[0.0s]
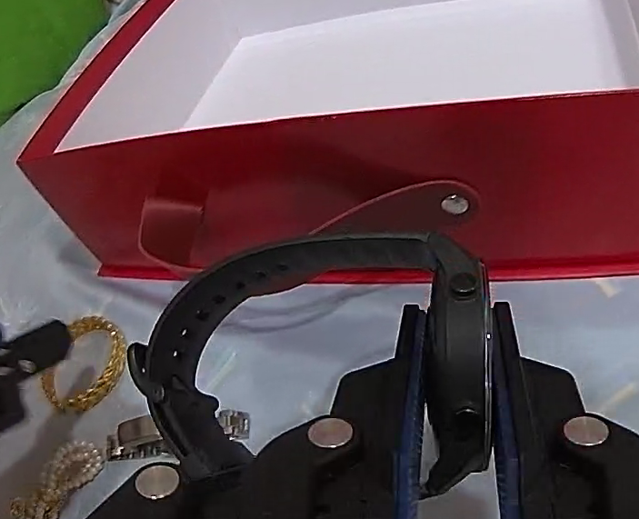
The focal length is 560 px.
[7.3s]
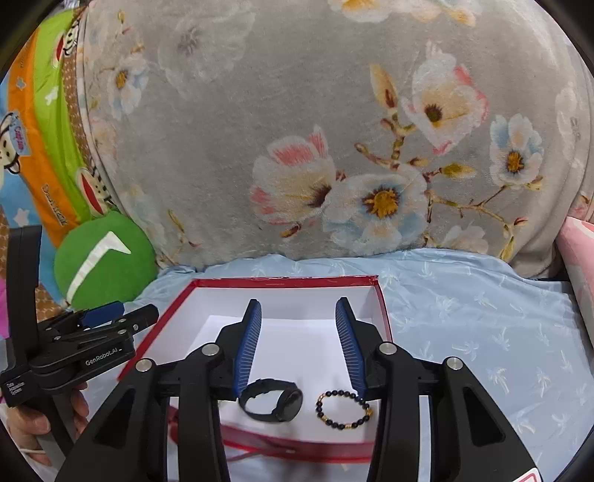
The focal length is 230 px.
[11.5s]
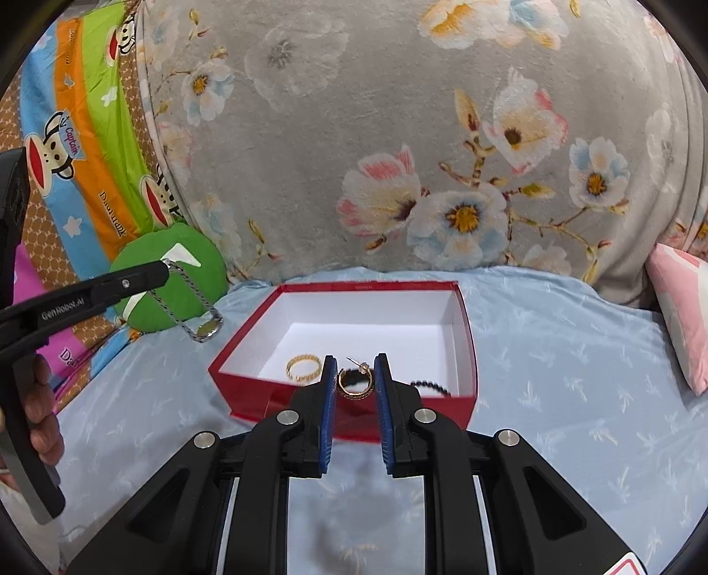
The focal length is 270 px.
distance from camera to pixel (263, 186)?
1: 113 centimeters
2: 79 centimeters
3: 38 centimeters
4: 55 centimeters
4
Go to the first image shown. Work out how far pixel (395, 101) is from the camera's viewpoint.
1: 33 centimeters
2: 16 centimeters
1
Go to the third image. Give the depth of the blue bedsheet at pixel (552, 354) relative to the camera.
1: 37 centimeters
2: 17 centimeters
1
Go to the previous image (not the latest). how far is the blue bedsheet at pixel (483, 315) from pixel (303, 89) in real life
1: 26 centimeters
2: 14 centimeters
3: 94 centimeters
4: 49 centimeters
4
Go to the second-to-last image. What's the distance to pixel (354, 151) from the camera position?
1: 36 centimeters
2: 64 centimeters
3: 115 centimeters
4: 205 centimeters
1
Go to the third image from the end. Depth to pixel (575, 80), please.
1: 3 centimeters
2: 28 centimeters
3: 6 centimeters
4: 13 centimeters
2
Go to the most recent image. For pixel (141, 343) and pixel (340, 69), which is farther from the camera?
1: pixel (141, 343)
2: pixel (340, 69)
1
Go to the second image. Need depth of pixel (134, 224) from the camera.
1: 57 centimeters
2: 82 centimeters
1
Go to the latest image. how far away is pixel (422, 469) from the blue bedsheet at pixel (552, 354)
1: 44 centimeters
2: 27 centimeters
1
